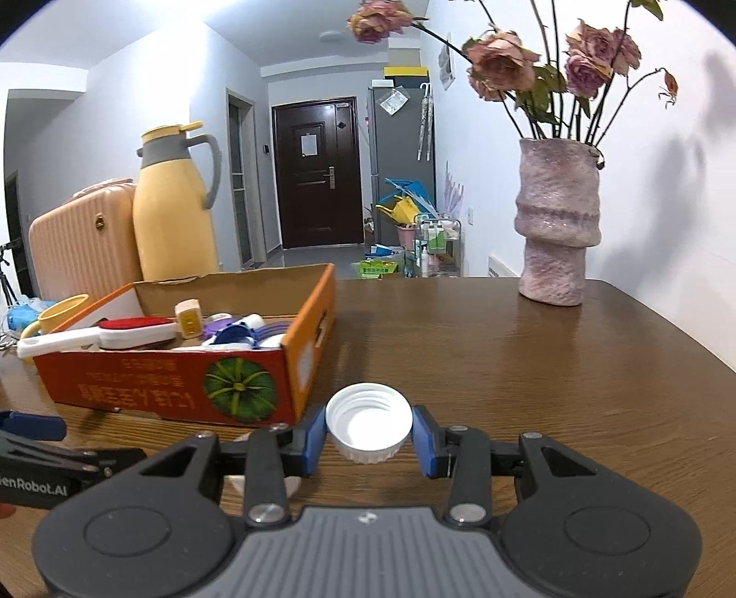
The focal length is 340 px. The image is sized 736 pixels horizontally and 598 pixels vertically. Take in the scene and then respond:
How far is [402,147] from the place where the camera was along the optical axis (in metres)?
2.643

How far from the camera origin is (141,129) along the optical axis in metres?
2.094

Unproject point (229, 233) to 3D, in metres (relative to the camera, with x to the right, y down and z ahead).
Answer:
(-1.462, -1.030, 3.282)

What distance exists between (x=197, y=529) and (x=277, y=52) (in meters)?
4.664

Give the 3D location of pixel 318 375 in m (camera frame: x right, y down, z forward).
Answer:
(-0.048, 0.041, 0.321)

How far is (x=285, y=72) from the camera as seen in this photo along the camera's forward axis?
11.453 feet

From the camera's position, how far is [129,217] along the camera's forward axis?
45.3 cm

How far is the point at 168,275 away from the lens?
0.477 metres

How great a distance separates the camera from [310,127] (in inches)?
158.57

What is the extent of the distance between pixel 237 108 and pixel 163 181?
151.22 inches

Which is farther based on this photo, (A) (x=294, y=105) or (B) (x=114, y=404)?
(A) (x=294, y=105)

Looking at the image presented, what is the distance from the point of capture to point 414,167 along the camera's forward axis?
2.712 m

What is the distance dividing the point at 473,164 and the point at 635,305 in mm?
1399

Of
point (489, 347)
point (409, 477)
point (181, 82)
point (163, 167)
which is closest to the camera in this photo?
point (409, 477)

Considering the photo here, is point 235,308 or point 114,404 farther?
point 235,308

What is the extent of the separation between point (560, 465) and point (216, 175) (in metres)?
0.558

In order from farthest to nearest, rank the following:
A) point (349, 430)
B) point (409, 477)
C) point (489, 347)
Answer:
1. point (489, 347)
2. point (409, 477)
3. point (349, 430)

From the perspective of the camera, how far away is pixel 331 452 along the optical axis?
22.8 cm

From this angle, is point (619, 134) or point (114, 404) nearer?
point (114, 404)

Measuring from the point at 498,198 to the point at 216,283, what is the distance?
120.5 cm

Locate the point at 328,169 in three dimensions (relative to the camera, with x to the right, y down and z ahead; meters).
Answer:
(-0.556, -2.209, 4.250)

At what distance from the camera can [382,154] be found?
2.675 m

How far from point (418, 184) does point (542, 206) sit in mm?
2285
